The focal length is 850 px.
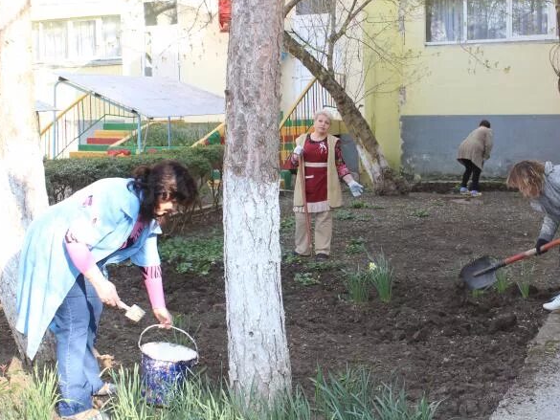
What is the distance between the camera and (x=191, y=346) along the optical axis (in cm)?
530

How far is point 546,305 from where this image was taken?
6.00m

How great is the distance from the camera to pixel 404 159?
17.6m

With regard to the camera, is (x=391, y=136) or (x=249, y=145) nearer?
(x=249, y=145)

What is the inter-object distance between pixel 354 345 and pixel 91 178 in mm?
4417

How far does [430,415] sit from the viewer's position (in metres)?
3.55

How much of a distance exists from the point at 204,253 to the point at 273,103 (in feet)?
15.7

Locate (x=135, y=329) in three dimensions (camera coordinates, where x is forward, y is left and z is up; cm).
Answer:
(603, 102, -84)

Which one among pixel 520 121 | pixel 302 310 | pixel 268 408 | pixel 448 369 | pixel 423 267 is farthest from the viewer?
pixel 520 121

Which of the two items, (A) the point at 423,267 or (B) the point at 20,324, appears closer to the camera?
(B) the point at 20,324

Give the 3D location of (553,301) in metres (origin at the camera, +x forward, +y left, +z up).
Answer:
(6.02, -1.94, -0.65)

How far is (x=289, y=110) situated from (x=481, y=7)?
4.38 m

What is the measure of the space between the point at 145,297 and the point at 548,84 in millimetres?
11457

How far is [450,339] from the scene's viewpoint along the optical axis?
5.57 m

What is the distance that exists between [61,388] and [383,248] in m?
5.25

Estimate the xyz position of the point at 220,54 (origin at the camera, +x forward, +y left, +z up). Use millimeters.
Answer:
(18637, 1306, 3433)

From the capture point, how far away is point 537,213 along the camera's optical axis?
38.2ft

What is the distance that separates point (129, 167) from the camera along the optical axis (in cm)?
947

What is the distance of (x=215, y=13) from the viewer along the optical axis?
1726 centimetres

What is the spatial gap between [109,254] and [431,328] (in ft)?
8.26

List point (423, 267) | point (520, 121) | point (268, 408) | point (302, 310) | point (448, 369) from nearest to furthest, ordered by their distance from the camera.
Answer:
point (268, 408) → point (448, 369) → point (302, 310) → point (423, 267) → point (520, 121)

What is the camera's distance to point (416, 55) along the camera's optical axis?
1705 centimetres

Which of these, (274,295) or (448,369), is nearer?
(274,295)
